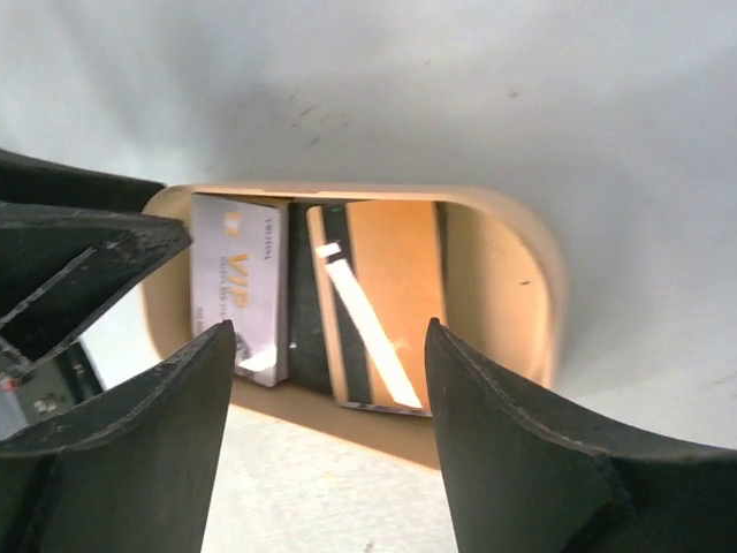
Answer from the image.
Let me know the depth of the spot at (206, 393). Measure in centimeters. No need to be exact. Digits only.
11
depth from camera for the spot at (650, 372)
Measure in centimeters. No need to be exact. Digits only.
18
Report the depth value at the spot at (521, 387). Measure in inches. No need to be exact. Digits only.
4
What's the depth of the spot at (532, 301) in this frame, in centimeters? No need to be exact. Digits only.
19
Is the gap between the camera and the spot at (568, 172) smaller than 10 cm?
no
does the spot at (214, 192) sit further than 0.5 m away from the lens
no
